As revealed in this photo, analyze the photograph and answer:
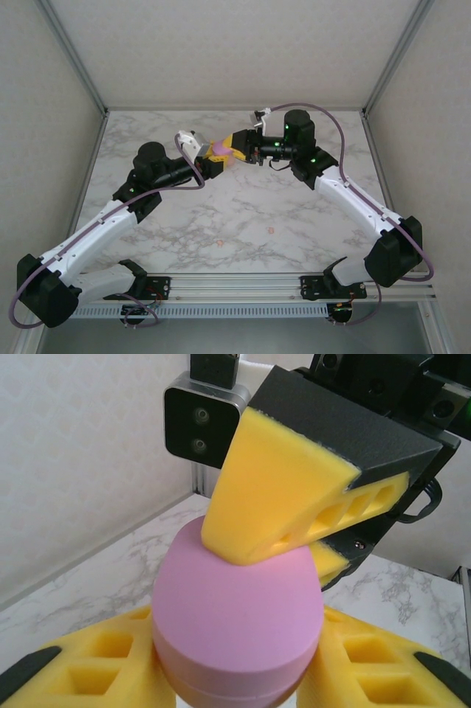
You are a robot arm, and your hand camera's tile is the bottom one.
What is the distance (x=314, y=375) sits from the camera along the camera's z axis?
102mm

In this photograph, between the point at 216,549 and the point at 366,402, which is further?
the point at 366,402

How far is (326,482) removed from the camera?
62mm

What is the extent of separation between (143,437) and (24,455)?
0.27 metres

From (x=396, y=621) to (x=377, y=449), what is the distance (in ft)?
1.79

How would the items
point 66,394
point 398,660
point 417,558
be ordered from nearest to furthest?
1. point 398,660
2. point 66,394
3. point 417,558

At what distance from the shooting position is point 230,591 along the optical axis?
6.5cm

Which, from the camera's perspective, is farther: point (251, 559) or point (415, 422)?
point (415, 422)

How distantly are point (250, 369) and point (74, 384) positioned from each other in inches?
19.48

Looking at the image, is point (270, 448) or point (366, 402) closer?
point (270, 448)

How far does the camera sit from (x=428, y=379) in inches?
3.69

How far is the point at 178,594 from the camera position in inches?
2.50

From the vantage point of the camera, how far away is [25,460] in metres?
0.47

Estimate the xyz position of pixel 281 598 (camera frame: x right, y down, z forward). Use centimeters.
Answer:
(1.1, 1.5, 6.4)

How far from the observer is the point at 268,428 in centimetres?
6.8

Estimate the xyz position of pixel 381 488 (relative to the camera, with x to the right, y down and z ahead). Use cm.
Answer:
(3.9, -1.1, 7.5)

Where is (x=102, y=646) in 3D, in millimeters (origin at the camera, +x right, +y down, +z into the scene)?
(-30, 26, 64)

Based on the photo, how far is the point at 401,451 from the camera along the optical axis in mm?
68

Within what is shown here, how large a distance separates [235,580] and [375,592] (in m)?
0.58

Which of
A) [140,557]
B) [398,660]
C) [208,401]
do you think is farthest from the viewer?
[140,557]

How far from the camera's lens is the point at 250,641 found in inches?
2.14

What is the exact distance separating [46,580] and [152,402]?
45.1cm

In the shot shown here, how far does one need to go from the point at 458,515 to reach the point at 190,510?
2.055ft
